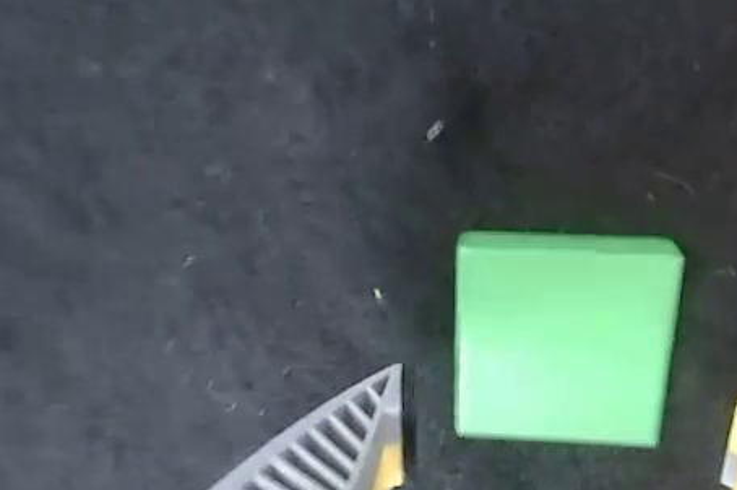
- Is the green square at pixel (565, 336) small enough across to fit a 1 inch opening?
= No
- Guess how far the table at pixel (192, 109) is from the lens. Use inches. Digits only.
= 4.9
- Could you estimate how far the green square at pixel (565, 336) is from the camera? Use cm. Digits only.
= 12.1
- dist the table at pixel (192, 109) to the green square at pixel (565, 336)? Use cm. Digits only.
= 7.3
